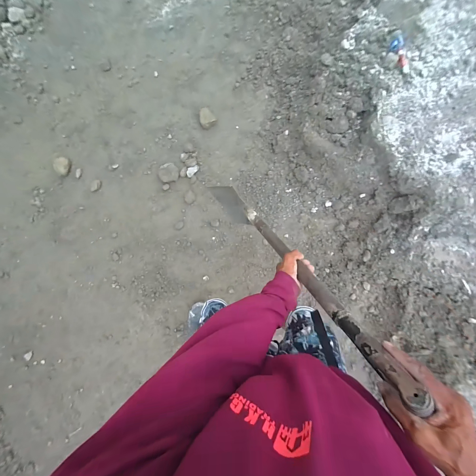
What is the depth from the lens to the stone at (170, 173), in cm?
132.6
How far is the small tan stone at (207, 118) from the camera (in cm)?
132.4
